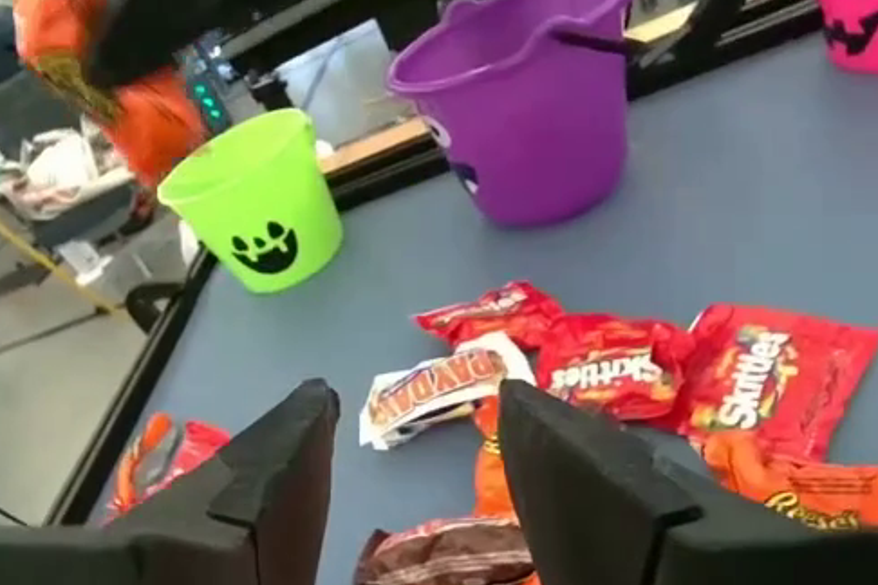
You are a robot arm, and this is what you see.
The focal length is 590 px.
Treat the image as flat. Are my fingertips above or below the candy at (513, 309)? In the image, the fingertips are below the candy at (513, 309).
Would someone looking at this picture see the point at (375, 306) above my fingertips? Yes.
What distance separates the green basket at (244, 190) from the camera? Looks like 45 cm.
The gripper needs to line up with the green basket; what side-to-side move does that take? About 10 cm left, I think.
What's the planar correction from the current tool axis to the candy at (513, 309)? You'd move 8 cm right and 6 cm down.
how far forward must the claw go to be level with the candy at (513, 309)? The candy at (513, 309) is 24 cm ahead.
